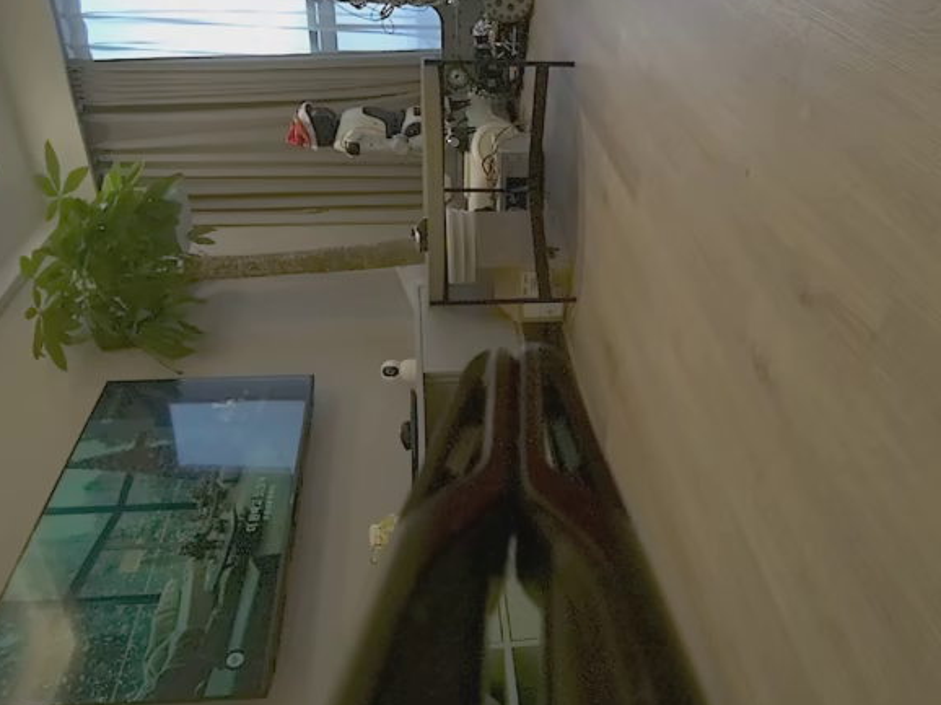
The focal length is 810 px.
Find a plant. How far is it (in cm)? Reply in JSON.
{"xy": [109, 272], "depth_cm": 343.6}
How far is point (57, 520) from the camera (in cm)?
264.1
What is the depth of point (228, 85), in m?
3.85
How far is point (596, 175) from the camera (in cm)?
223.4
